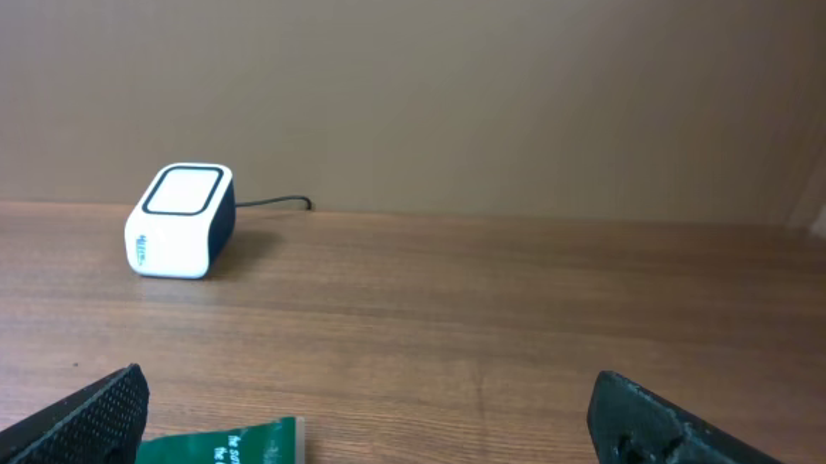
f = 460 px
gap fingertips the white barcode scanner at [179, 229]: 41 centimetres
